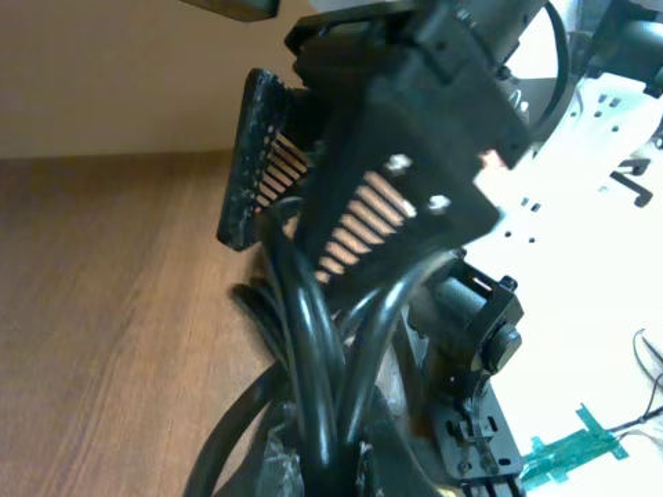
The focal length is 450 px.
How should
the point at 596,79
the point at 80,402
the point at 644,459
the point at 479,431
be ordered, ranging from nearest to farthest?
the point at 596,79
the point at 479,431
the point at 80,402
the point at 644,459

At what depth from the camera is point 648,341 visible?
5.154 ft

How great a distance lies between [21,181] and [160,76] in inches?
11.86

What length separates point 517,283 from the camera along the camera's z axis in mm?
348

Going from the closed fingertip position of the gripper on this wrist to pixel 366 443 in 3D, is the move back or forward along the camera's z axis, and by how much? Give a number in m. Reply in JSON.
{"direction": "back", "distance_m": 0.027}

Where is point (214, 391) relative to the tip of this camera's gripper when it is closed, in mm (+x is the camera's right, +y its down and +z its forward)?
(-123, 115, 375)

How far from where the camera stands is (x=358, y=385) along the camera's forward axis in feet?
0.251

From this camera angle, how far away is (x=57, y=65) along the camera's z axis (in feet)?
2.506

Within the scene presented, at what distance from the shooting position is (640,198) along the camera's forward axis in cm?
221.7

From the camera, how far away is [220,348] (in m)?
0.511

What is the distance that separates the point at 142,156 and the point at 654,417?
5.256ft

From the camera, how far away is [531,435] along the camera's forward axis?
130.4 cm

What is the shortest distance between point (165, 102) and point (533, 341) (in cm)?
140.5

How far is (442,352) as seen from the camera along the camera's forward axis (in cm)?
40.7

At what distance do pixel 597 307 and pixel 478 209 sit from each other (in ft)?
6.102

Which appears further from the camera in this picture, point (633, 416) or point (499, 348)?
point (633, 416)

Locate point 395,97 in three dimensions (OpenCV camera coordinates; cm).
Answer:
(1.7, -3.9, 11.6)

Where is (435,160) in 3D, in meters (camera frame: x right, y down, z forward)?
(0.030, -0.025, 0.127)

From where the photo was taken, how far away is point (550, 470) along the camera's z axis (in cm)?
122.9

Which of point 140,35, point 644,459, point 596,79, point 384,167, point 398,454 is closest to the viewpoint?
point 398,454

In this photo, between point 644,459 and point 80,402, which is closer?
point 80,402

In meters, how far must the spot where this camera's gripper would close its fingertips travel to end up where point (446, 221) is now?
0.071

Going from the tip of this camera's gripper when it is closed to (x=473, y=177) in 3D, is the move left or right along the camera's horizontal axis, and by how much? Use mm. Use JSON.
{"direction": "right", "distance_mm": 41}

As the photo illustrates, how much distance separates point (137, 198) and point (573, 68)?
651 mm

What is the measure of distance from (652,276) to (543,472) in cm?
109.1

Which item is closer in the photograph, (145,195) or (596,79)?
(596,79)

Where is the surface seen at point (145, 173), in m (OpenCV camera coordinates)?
(-0.331, -0.134, 0.806)
